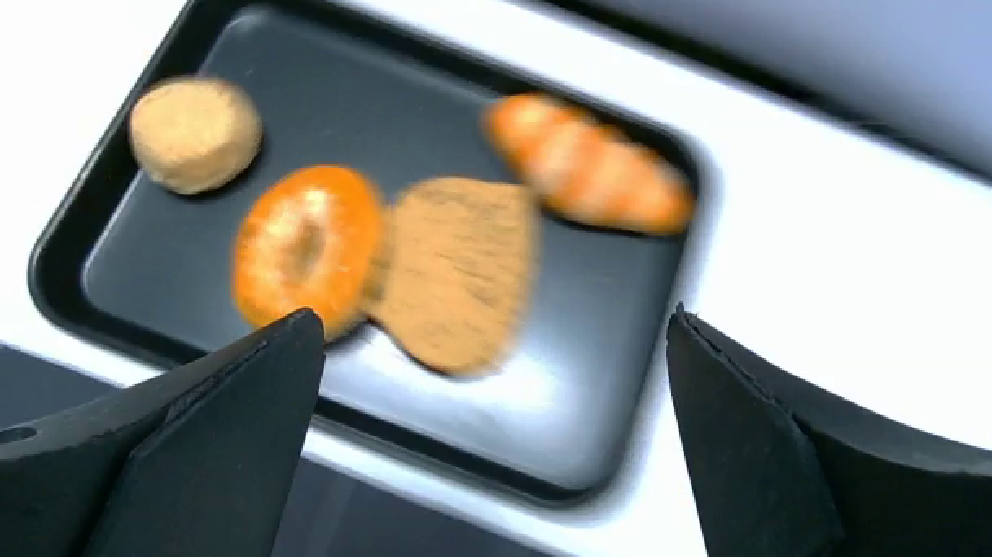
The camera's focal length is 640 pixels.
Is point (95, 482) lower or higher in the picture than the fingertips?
Point (95, 482) is lower in the picture.
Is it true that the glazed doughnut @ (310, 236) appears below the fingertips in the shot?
No.
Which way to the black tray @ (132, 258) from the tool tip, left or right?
For the black tray @ (132, 258), it's left.
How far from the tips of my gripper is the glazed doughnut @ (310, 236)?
8.8 inches, roughly.
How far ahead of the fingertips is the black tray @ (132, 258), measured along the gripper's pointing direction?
5.8 inches or so.
